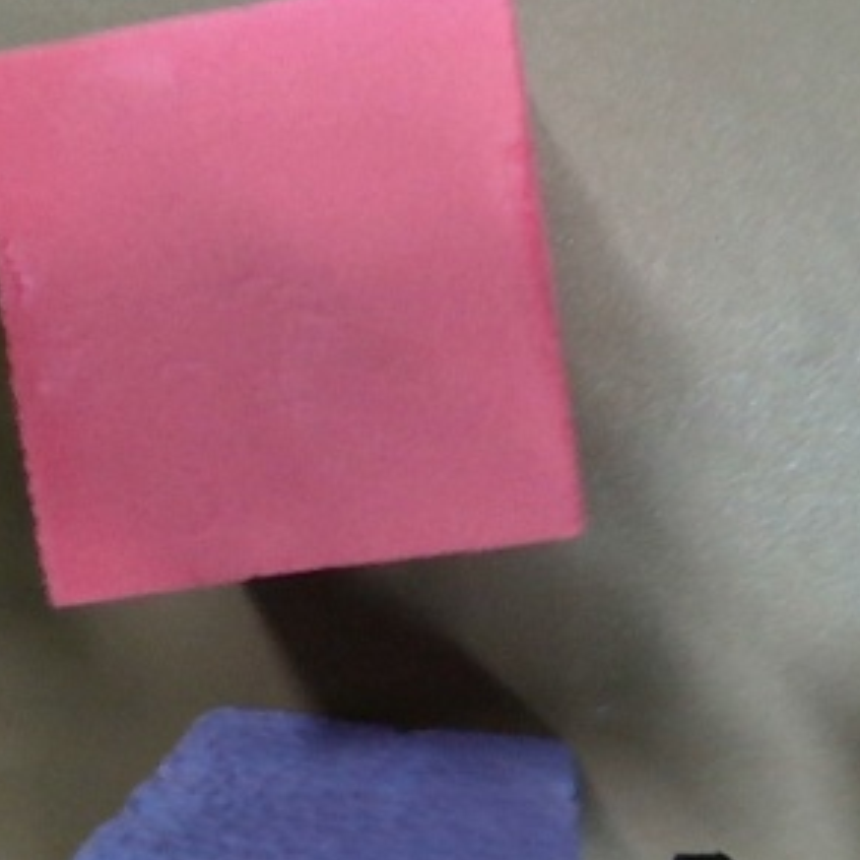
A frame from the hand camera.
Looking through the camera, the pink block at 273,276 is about 11.8 cm away.
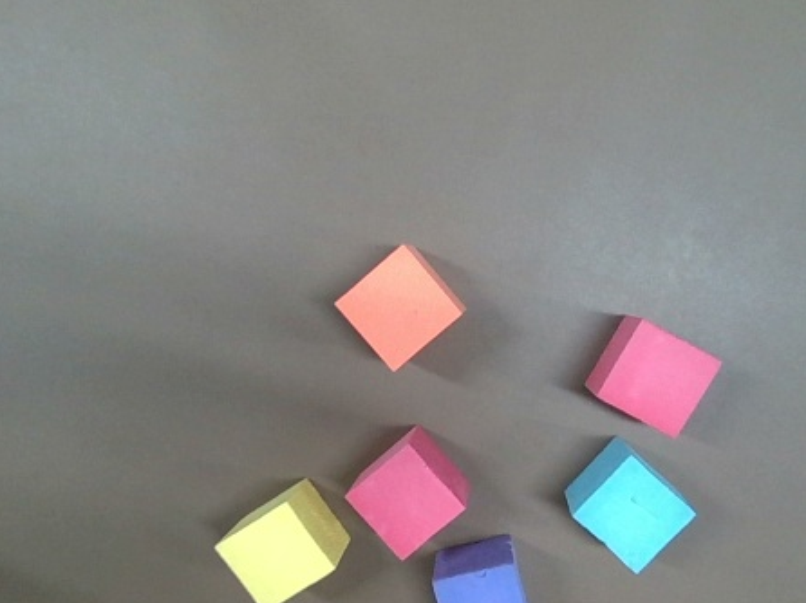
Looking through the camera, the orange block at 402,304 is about 44.6 cm away.
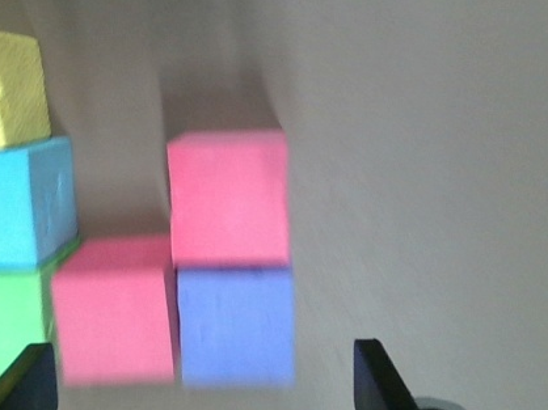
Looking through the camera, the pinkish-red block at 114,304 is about 26.1 cm away.
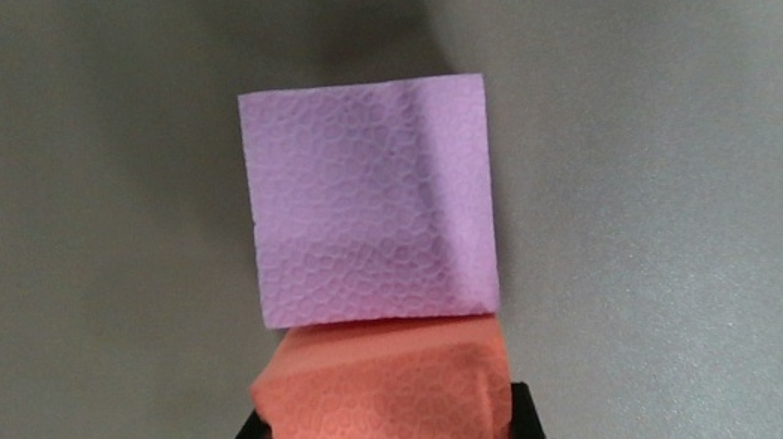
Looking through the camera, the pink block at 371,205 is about 14.4 cm away.
